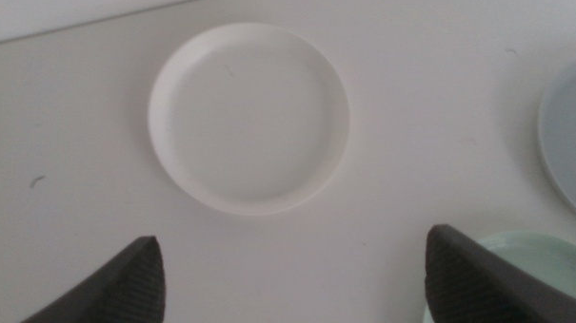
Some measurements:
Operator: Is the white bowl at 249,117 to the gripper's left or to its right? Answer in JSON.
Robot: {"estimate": "left"}
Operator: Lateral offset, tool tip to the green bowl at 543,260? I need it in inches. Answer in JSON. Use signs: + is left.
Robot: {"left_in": -8.6}
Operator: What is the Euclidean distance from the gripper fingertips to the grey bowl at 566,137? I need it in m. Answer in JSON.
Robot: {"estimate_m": 0.405}
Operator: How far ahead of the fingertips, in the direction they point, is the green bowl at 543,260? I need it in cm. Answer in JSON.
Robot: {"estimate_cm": 21.5}
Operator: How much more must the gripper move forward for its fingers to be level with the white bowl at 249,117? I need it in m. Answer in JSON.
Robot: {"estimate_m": 0.304}
